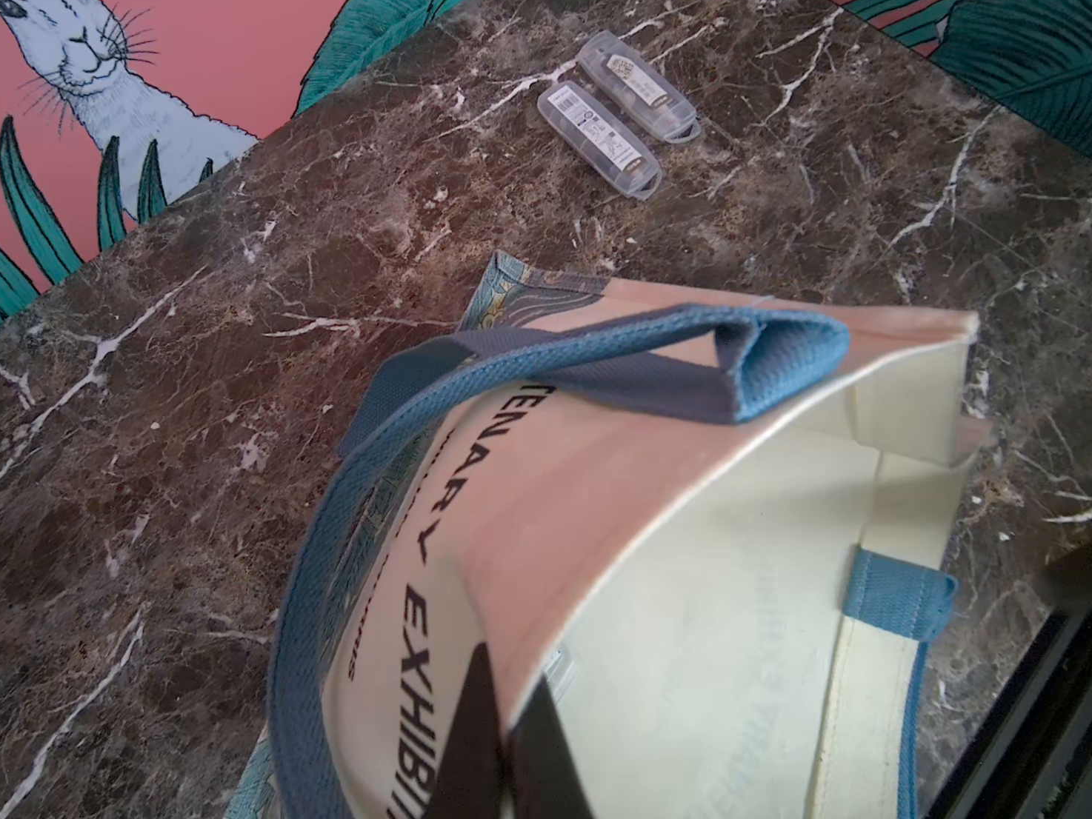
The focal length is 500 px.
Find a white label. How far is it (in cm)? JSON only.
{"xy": [578, 112], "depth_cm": 46.6}
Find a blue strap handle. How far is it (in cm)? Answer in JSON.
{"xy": [776, 350], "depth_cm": 10.2}
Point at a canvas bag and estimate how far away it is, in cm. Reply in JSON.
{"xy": [628, 430], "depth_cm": 10.6}
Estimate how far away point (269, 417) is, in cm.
39.9
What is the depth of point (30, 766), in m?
0.33
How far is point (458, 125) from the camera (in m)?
0.49
